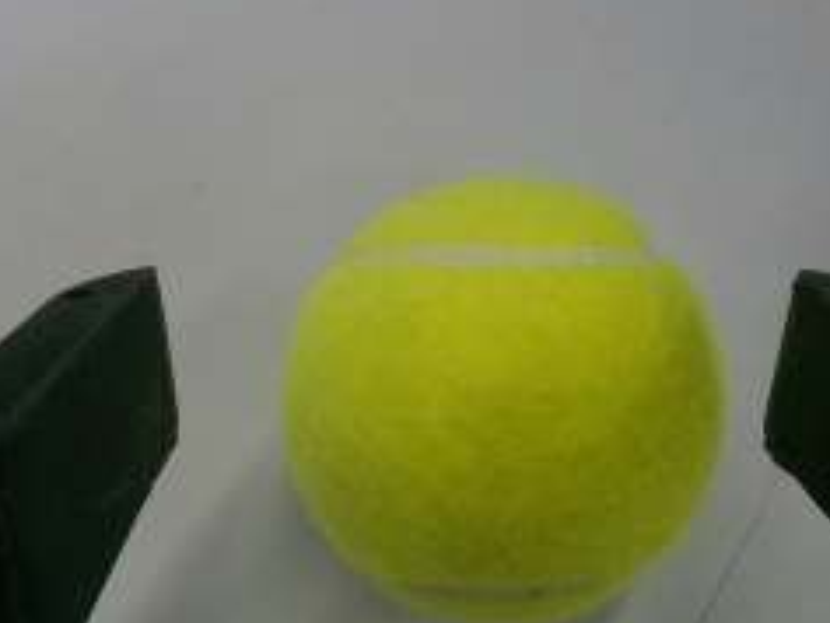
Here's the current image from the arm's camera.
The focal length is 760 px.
1. Let me know the depth of the yellow-green tennis ball.
8.8 centimeters
2. What's the yellow-green tennis ball's width?
5.9 centimeters
